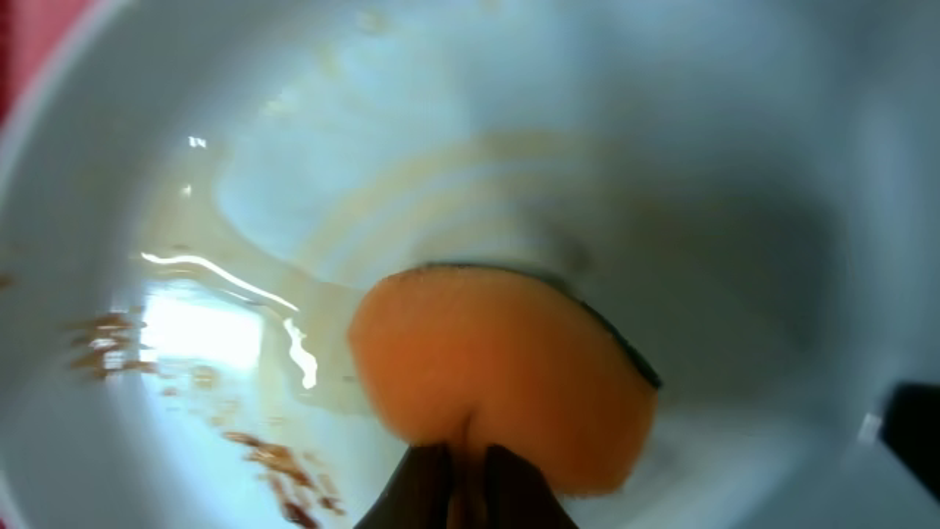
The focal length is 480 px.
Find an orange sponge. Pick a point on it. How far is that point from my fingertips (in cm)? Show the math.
Where the fingertips would meet: at (465, 435), depth ≈ 9.5 cm
Orange sponge: at (494, 366), depth ≈ 8.8 cm
Forward = object depth − fingertip depth = 8.8 − 9.5 = -0.7 cm
Right of the fingertips ≈ 0.5 cm
Down from the fingertips ≈ -1.5 cm
Distance = √(forward² + right² + down²) = √((-0.7)² + 0.5² + (-1.5)²) = 1.7 cm
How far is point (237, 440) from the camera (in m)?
0.104
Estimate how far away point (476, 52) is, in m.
0.080
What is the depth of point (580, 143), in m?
0.085
